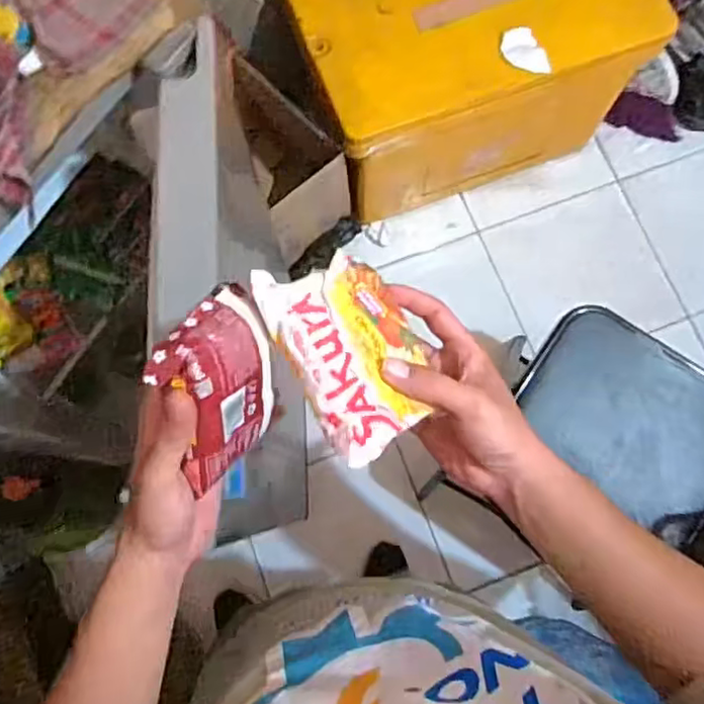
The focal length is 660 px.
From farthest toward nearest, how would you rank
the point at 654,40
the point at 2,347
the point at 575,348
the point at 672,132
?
the point at 672,132, the point at 654,40, the point at 575,348, the point at 2,347

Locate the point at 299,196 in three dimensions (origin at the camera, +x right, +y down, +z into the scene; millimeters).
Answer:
(-123, -367, 1566)

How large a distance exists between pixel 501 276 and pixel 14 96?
1.285m

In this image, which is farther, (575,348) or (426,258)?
(426,258)

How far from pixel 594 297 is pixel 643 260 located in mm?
157

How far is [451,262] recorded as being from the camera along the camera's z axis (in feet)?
5.712

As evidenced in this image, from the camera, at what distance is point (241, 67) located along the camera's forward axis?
144.0cm

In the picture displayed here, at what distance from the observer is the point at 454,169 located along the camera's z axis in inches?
64.98

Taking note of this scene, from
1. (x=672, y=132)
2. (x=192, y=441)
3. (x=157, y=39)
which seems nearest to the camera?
(x=192, y=441)

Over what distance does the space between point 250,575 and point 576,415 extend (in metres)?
0.789

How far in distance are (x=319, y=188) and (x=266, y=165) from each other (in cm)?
13.6

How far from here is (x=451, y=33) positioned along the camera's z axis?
4.622 feet

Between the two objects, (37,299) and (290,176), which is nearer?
(37,299)

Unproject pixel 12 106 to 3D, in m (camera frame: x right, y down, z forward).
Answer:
(-0.314, -0.227, 0.613)

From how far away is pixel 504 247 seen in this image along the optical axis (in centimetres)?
171.5

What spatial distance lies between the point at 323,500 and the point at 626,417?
2.206 ft

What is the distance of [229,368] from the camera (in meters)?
0.392

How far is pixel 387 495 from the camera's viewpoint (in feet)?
5.024

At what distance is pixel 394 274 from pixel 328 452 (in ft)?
1.705

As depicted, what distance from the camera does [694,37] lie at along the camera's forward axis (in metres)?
1.669

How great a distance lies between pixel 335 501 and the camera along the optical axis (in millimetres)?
1499

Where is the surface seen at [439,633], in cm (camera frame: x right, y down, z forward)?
(5.8, 18.7, 44.1)

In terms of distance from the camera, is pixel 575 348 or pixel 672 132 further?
pixel 672 132
